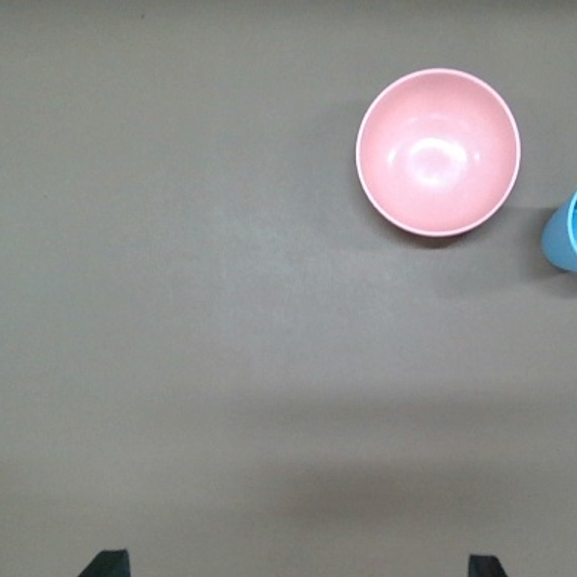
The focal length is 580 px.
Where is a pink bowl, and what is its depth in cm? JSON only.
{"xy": [438, 134], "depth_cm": 50.7}
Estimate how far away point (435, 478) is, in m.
0.55
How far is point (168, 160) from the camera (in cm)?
53.3
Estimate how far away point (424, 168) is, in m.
0.51
